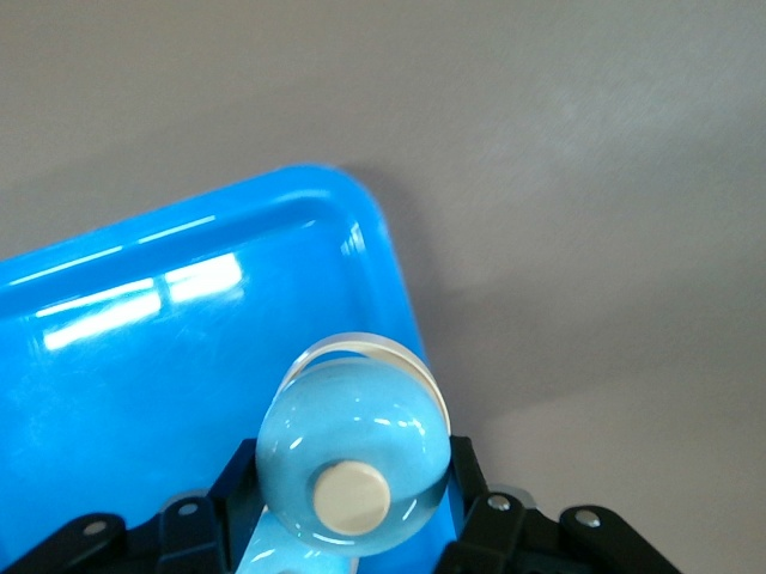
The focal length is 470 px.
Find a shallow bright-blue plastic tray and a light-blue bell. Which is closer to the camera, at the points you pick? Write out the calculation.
Shallow bright-blue plastic tray: pixel (152, 329), depth ≈ 24.5 cm
Light-blue bell: pixel (352, 451), depth ≈ 11.8 cm
Compare the depths: 11.8 < 24.5
Closer: light-blue bell
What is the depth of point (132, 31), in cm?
23.2
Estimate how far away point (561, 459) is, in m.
0.238
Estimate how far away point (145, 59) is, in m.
0.233
